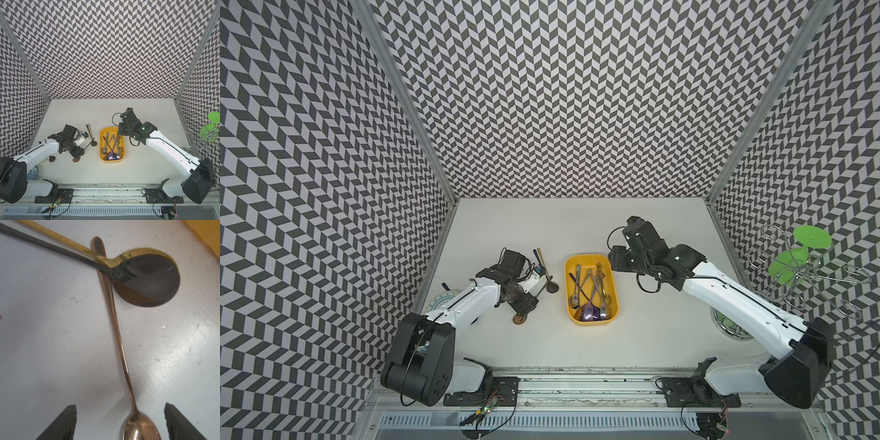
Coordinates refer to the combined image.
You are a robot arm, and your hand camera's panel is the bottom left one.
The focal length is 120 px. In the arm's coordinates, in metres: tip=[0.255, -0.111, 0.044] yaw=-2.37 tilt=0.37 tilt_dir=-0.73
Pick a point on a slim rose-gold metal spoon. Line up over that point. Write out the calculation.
Slim rose-gold metal spoon: pixel (120, 341)
Going straight down, the gripper lands at: (114, 387)
Offset right in the image ~ 0.006 m
Offset up in the image ~ 0.045 m
Image right, in the arm's axes = (cos(yaw), sin(yaw)) = (cos(-2.37), sin(-2.37)) = (-0.717, -0.697)
Image up, in the arm's axes = (-sin(yaw), cos(yaw)) = (0.697, -0.717)
Move = offset right * image right + offset up * image up = 0.006 * (-0.717, -0.697) + 0.045 * (0.697, -0.717) = (0.027, -0.036) m
Goal = tip + move = (0.255, -0.111) + (0.027, -0.036) = (0.282, -0.147) m
Length of the move = sqrt(0.027**2 + (-0.036)**2) = 0.045 m
Lined up before moving (within 0.02 m)? 0.045 >= 0.02, so no
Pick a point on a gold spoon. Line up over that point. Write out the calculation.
Gold spoon: pixel (51, 233)
Going straight down, the gripper lands at: (114, 387)
Offset right in the image ~ -0.053 m
Offset up in the image ~ 0.134 m
Image right, in the arm's axes = (cos(yaw), sin(yaw)) = (cos(-2.37), sin(-2.37)) = (-0.717, -0.697)
Image up, in the arm's axes = (-sin(yaw), cos(yaw)) = (0.697, -0.717)
Move = offset right * image right + offset up * image up = -0.053 * (-0.717, -0.697) + 0.134 * (0.697, -0.717) = (0.131, -0.059) m
Goal = tip + move = (0.255, -0.111) + (0.131, -0.059) = (0.386, -0.170) m
Length of the move = sqrt(0.131**2 + (-0.059)**2) = 0.144 m
Lined up before moving (within 0.02 m)? 0.144 >= 0.02, so no
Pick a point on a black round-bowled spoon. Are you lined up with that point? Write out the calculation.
Black round-bowled spoon: pixel (146, 280)
Going straight down, the gripper lands at: (114, 387)
Offset right in the image ~ 0.027 m
Offset up in the image ~ 0.092 m
Image right, in the arm's axes = (cos(yaw), sin(yaw)) = (cos(-2.37), sin(-2.37)) = (-0.717, -0.697)
Image up, in the arm's axes = (-sin(yaw), cos(yaw)) = (0.697, -0.717)
Move = offset right * image right + offset up * image up = 0.027 * (-0.717, -0.697) + 0.092 * (0.697, -0.717) = (0.045, -0.085) m
Goal = tip + move = (0.255, -0.111) + (0.045, -0.085) = (0.300, -0.196) m
Length of the move = sqrt(0.045**2 + (-0.085)**2) = 0.096 m
Lined up (within 0.02 m)? 0.096 >= 0.02, so no
